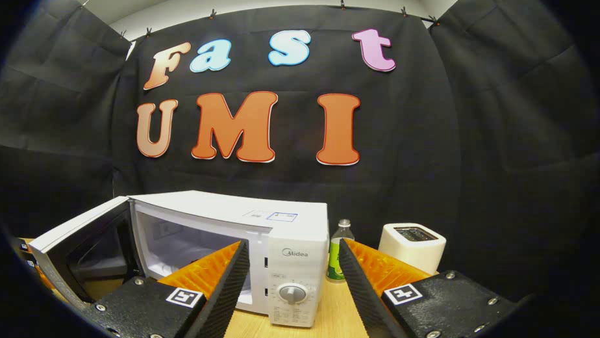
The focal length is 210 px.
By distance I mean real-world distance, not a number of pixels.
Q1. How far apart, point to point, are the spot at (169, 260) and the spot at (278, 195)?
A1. Around 442 mm.

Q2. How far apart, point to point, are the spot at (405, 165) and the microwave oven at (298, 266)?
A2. Around 601 mm.

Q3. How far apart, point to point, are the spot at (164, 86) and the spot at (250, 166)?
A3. Around 628 mm.

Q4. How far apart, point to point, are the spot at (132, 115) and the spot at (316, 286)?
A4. Around 1109 mm.

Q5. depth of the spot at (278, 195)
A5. Around 719 mm.

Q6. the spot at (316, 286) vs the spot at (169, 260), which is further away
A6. The spot at (169, 260).

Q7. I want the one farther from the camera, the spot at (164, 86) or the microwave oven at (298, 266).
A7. The spot at (164, 86).

